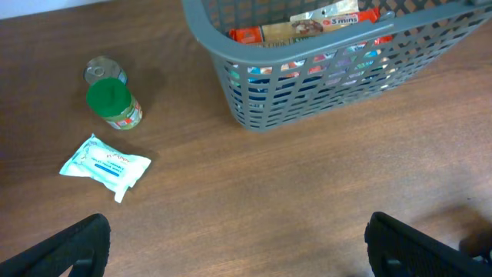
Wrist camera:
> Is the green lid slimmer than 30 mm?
no
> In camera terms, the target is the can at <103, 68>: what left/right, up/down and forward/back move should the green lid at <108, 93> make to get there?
54 mm to the left, 64 mm up and 77 mm forward
